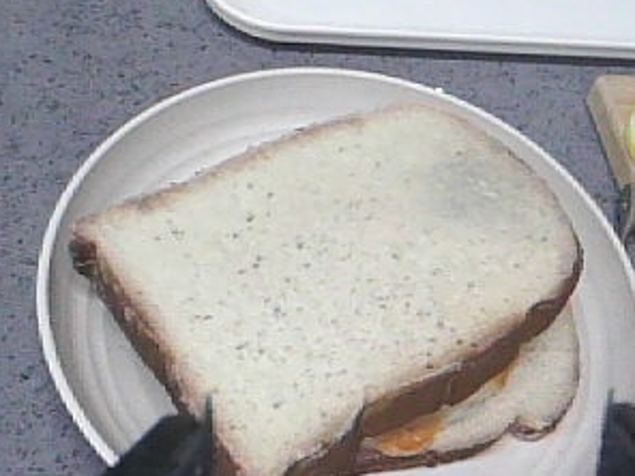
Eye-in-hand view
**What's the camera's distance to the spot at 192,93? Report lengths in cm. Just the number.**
37.9

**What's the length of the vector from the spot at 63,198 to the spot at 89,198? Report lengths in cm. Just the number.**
1.3

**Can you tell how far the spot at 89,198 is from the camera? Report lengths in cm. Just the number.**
35.4

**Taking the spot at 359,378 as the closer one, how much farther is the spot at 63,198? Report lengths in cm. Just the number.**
5.2

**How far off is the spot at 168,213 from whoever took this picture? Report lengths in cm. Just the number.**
32.6

